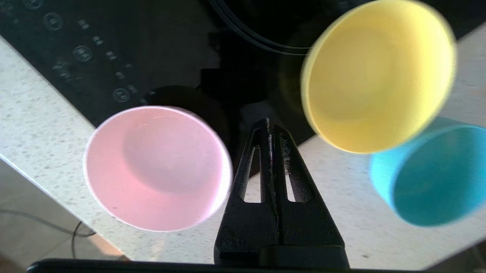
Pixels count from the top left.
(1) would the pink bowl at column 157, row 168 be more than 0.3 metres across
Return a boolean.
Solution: false
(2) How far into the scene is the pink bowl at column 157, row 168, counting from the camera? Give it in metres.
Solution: 0.262
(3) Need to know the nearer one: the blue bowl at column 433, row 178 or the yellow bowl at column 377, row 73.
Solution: yellow bowl
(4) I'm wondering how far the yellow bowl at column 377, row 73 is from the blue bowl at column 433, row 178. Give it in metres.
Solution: 0.152
